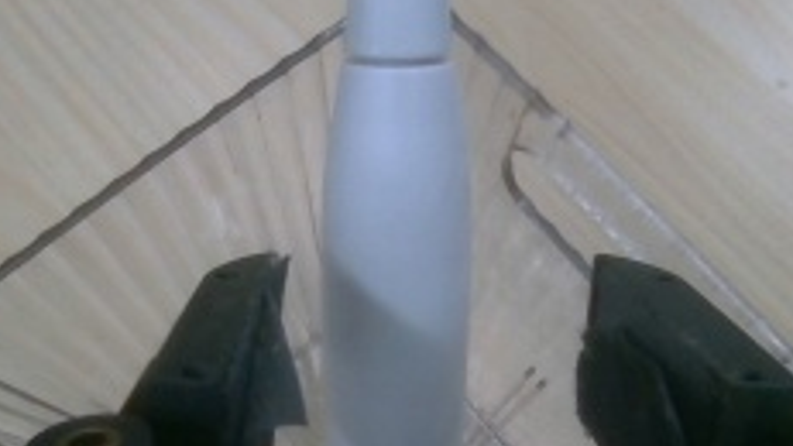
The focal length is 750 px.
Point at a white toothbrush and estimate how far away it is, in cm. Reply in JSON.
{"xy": [396, 296], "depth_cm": 11.2}
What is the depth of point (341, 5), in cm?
26.6
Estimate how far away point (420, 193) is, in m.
0.105
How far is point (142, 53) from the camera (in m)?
0.252
